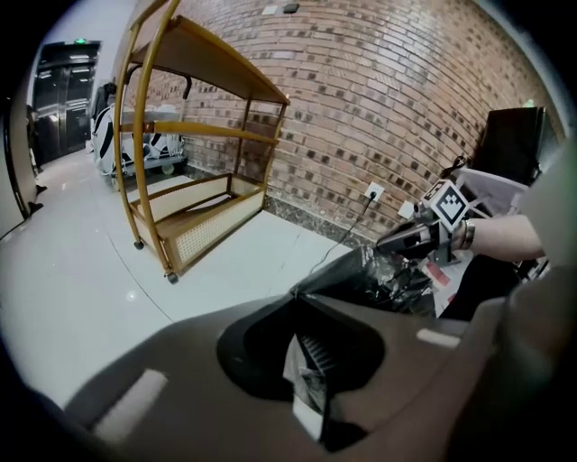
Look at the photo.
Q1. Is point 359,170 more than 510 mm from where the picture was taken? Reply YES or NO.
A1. YES

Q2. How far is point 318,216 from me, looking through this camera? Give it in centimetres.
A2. 86.0 cm

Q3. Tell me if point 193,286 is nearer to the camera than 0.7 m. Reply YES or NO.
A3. YES

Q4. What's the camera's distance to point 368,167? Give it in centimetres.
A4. 65.4 cm

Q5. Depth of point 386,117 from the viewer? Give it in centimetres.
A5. 50.2 cm

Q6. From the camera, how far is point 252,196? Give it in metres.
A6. 0.692 m

